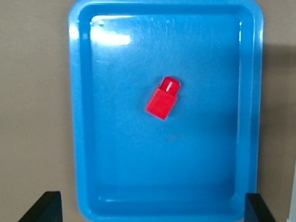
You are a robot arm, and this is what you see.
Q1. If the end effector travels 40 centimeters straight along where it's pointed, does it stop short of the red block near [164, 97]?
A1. no

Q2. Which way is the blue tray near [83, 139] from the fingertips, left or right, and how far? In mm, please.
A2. left 119 millimeters

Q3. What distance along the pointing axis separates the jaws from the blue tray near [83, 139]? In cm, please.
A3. approx. 28.4 centimeters

